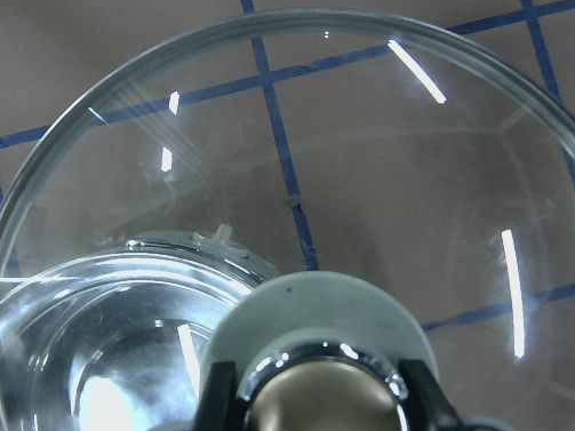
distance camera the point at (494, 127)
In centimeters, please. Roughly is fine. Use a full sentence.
In this image, the depth of the point at (494, 127) is roughly 45 cm.
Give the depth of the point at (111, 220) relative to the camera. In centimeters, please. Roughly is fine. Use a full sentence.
From the viewpoint of this photo, the point at (111, 220) is 40 cm away.
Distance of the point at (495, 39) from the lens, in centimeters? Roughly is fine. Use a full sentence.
The point at (495, 39) appears at a camera distance of 45 cm.
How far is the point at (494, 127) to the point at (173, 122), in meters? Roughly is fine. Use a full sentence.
Measured in 3D, the distance from the point at (494, 127) to the point at (173, 122) is 0.27 m.
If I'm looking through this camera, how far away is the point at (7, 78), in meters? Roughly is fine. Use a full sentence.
In this image, the depth of the point at (7, 78) is roughly 0.44 m.
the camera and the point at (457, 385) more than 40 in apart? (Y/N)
N.
